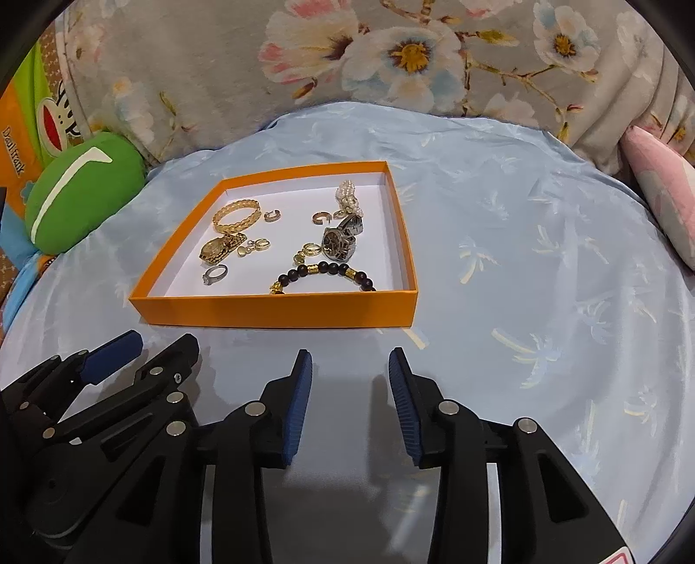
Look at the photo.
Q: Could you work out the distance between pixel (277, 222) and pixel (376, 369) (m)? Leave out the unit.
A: 0.184
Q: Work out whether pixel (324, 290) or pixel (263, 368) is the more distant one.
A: pixel (324, 290)
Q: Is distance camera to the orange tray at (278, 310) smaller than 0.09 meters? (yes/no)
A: no
